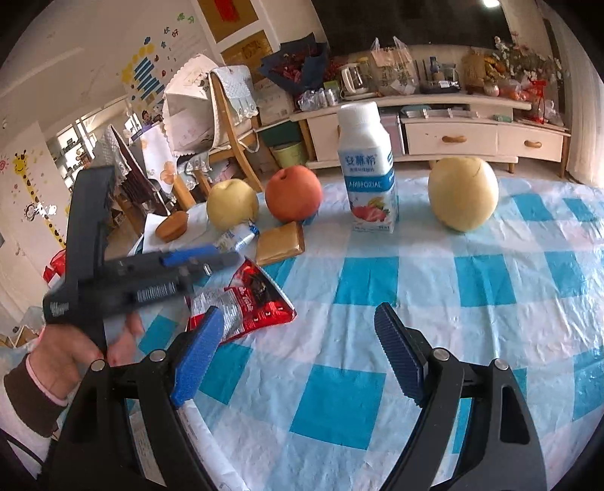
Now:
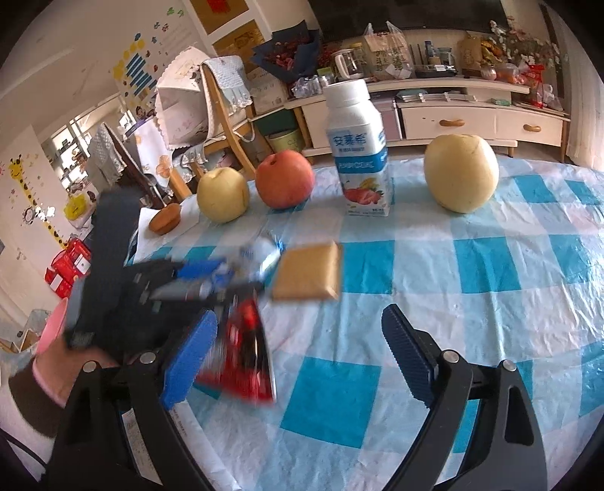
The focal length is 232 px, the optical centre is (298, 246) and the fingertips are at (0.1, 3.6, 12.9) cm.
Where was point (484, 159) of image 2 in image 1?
[485, 182]
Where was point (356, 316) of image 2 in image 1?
[363, 327]
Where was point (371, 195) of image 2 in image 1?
[378, 212]
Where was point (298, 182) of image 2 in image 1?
[308, 198]
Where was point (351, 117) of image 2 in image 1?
[363, 139]
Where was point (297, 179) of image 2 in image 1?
[307, 195]
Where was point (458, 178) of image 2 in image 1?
[460, 199]
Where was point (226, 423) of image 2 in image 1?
[236, 428]
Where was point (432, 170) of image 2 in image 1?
[435, 191]
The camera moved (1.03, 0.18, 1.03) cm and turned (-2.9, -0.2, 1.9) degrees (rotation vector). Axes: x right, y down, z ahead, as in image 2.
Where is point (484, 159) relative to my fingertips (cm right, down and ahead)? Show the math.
In image 1: (485, 182)
Lens distortion: too large to triangulate
Depth by eye ≈ 13.9 cm
Right of the camera ≈ 15.8 cm
Down from the camera ≈ -7.4 cm
From the fingertips = (right, down, depth) - fingertips = (15.8, -7.4, 13.9) - (0.1, 3.6, 12.9) = (15.7, -11.0, 1.0) cm
Between the fingers? no
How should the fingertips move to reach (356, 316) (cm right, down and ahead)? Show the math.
In image 1: (363, 327)
Lens distortion: small
Corrected for the turn = (363, 327) rotated by (2.9, 0.2, -1.9) degrees = (365, 312)
Parallax in x = 365 - 356 = 9 px, too small to triangulate
Depth by eye ≈ 16.0 cm
Right of the camera ≈ 4.3 cm
Down from the camera ≈ 5.1 cm
From the fingertips = (right, down, depth) - fingertips = (4.3, 5.1, 16.0) - (0.1, 3.6, 12.9) = (4.2, 1.5, 3.1) cm
Between the fingers? no
